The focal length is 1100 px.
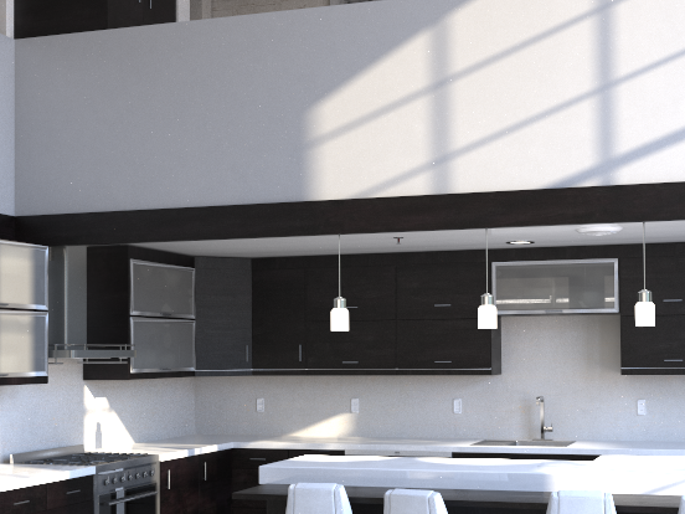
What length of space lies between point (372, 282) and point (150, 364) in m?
1.73

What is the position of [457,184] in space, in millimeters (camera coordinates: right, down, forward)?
(625, -393, 5982)

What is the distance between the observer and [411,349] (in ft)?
26.5

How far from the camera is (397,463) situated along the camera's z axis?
5642 millimetres

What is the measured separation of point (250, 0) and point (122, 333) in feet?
11.4

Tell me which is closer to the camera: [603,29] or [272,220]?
[603,29]

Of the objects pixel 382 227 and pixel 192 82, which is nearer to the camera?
pixel 382 227

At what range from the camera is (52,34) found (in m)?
7.03

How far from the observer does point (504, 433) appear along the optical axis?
8109 mm

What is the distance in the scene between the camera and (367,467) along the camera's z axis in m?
5.48

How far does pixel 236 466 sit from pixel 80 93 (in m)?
2.94

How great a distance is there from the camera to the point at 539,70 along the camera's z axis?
587 centimetres

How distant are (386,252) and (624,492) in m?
3.57

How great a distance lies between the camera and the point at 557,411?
7976 millimetres

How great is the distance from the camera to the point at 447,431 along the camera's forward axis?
325 inches

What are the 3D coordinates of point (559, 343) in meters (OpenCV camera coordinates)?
(1.60, 0.64, 8.02)

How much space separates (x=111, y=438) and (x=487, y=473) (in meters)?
3.55

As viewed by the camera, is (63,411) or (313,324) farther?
(313,324)

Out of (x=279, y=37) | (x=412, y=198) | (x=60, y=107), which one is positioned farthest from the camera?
(x=60, y=107)

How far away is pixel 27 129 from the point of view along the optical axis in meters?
6.98

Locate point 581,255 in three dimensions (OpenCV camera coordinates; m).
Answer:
(1.68, -0.01, 7.68)

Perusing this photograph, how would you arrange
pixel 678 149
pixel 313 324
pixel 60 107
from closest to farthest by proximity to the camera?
pixel 678 149, pixel 60 107, pixel 313 324

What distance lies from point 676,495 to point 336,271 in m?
3.91
